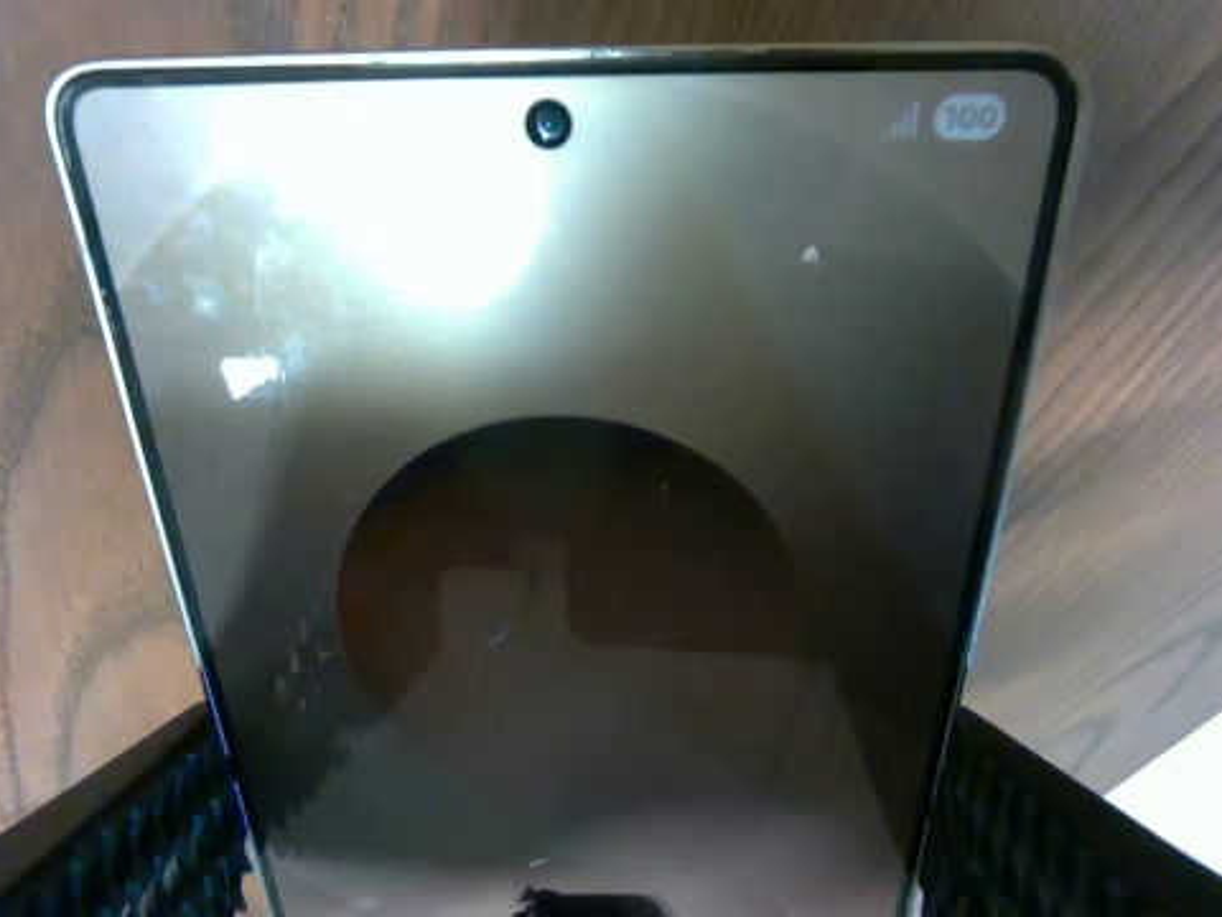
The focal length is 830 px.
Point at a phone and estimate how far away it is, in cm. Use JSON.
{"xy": [571, 314], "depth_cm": 7.0}
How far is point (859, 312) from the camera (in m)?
0.07
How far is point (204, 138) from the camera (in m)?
0.06
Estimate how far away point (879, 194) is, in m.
0.07
